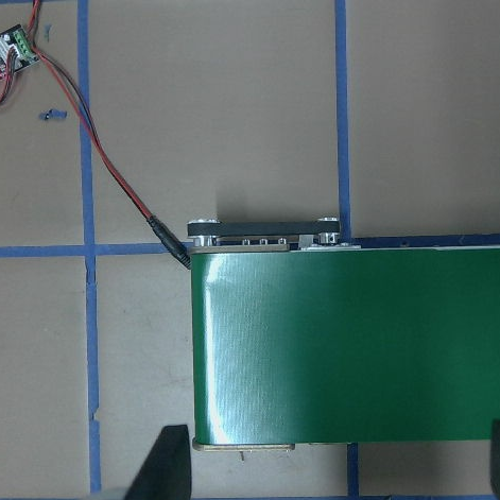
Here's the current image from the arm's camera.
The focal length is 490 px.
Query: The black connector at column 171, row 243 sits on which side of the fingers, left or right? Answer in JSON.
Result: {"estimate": "left"}
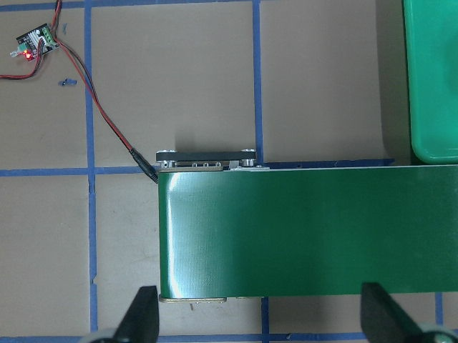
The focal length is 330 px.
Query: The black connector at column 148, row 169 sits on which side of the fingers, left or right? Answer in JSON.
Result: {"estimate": "left"}
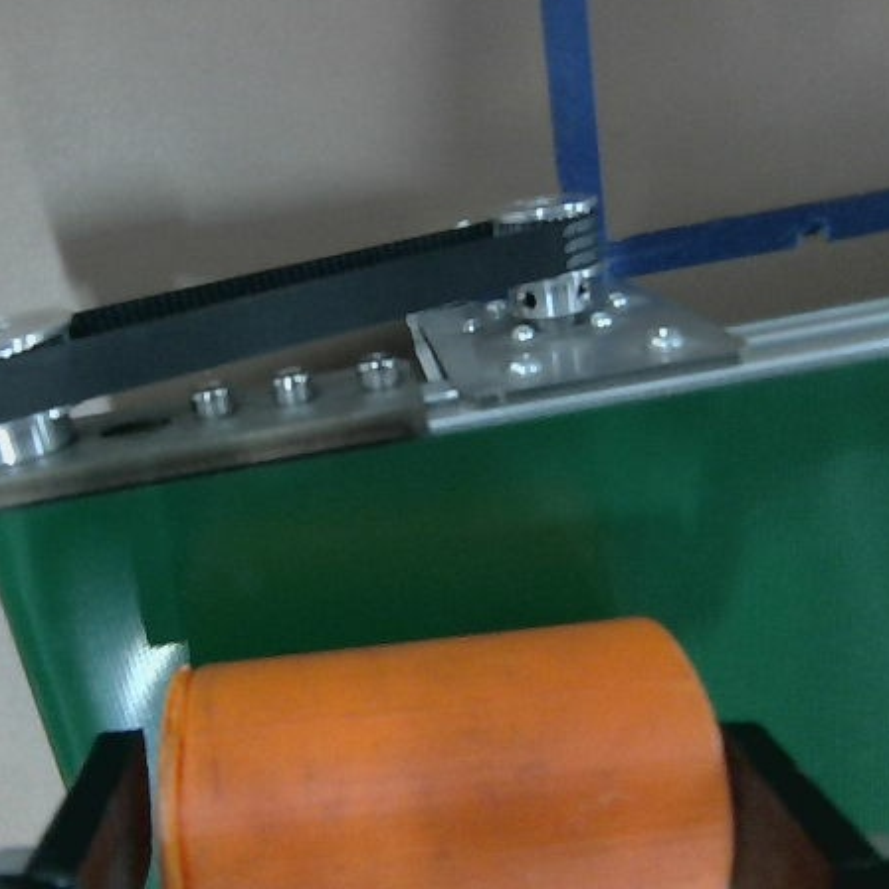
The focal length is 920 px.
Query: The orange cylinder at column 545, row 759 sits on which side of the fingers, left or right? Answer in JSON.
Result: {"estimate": "right"}
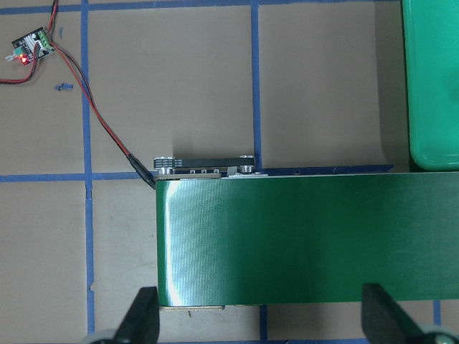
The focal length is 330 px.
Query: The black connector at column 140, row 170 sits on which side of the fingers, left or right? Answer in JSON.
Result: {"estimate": "left"}
